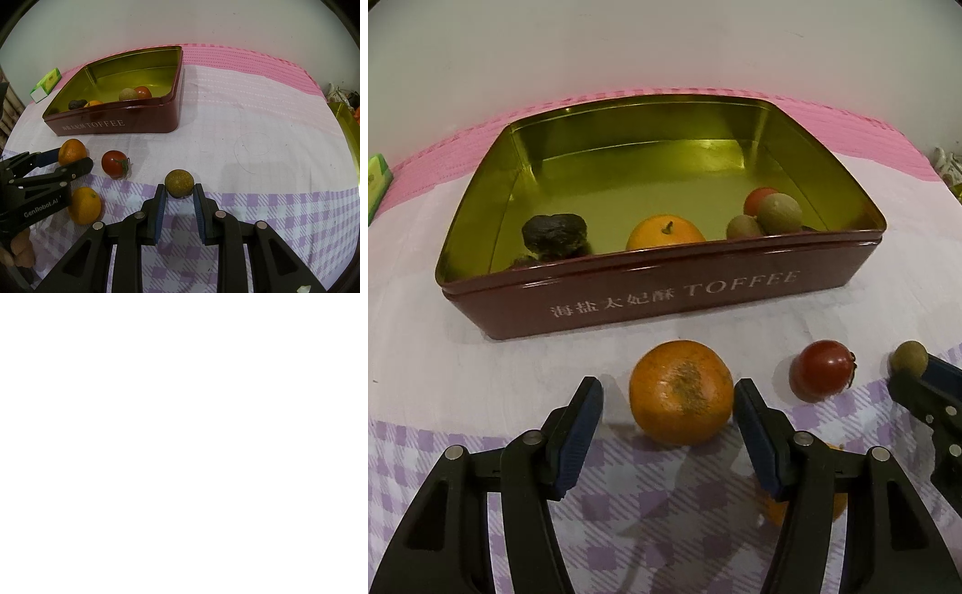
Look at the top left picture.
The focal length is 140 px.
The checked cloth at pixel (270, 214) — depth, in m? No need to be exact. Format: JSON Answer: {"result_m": 0.11}
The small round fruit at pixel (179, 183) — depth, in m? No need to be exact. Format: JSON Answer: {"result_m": 0.11}
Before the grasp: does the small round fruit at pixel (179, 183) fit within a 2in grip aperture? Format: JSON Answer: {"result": true}
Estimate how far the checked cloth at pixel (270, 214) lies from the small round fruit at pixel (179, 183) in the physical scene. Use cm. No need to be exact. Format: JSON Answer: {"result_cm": 10}
